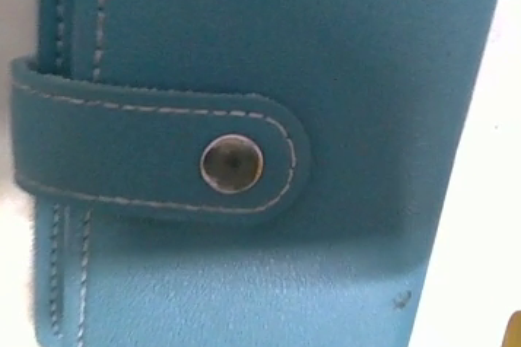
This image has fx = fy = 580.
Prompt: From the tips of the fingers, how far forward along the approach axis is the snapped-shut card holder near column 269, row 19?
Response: 1.7 centimeters

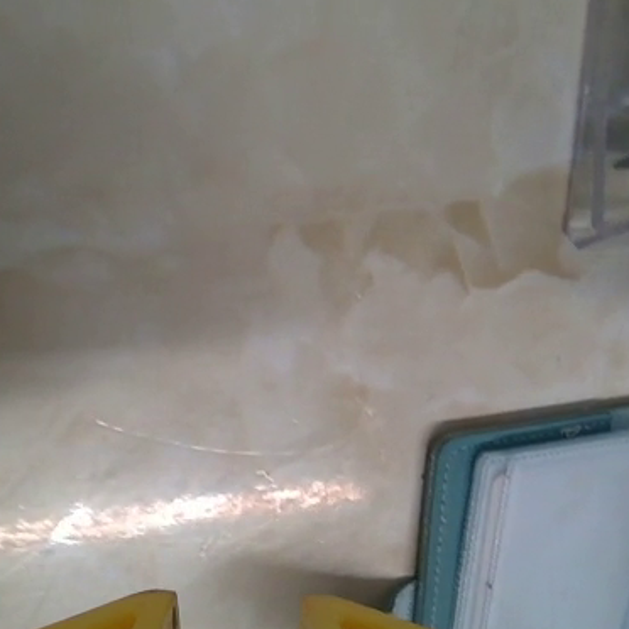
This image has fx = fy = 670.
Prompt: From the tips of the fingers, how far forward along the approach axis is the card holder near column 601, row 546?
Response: 7.9 centimeters

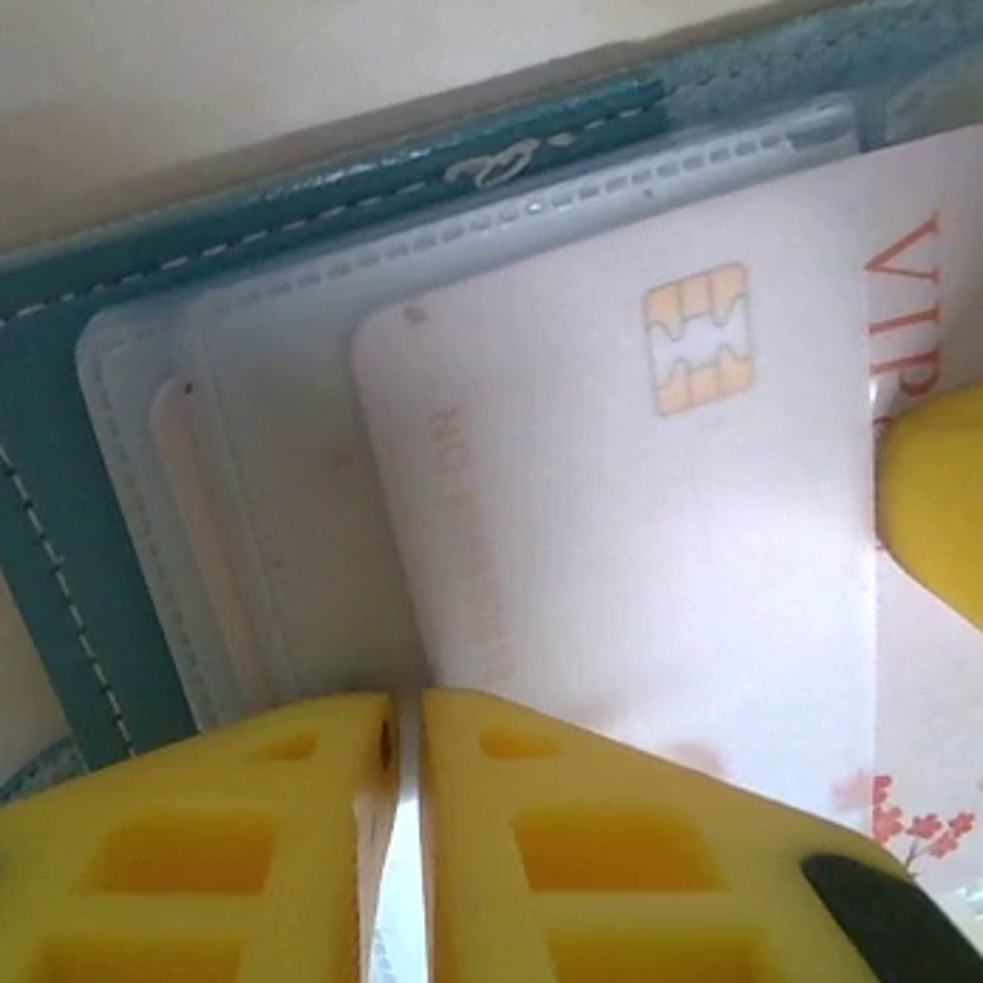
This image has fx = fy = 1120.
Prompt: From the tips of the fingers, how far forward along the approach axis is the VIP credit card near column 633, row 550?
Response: 0.5 centimeters

